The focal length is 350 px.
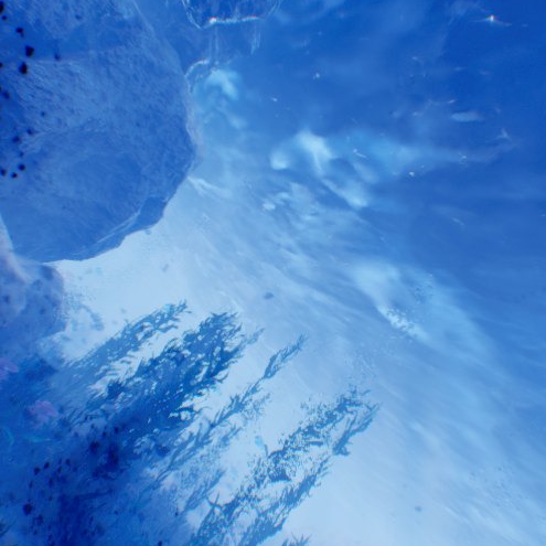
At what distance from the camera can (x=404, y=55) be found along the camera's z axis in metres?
8.75

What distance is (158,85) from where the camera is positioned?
10.9 m

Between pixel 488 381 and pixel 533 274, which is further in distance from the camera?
pixel 488 381

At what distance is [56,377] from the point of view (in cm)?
1341

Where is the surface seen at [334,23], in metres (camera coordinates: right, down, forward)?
(1.75, -6.96, 9.68)

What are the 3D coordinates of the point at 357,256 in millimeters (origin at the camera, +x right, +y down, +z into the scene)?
(3700, -724, 15032)

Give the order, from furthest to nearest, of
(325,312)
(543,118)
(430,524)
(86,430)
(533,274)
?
(430,524) > (325,312) > (86,430) > (533,274) > (543,118)

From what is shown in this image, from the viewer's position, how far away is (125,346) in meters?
12.8

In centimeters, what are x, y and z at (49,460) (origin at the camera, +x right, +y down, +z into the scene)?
(-566, 476, 936)

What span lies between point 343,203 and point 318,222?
2.20m

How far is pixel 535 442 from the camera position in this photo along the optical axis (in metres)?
13.4

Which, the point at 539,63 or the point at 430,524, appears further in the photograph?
the point at 430,524

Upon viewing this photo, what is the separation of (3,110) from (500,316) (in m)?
15.0

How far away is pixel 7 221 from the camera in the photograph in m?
11.0

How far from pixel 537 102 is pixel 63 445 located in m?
14.4

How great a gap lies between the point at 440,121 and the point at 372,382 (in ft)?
53.2

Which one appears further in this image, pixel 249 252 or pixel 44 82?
pixel 249 252

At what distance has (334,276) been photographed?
17375mm

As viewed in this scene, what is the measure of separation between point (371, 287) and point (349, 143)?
6.57 metres

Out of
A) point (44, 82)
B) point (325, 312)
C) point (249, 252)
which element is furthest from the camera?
point (249, 252)

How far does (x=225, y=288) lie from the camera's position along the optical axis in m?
32.6

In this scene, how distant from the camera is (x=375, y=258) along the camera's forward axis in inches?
561

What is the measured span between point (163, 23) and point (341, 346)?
702 inches
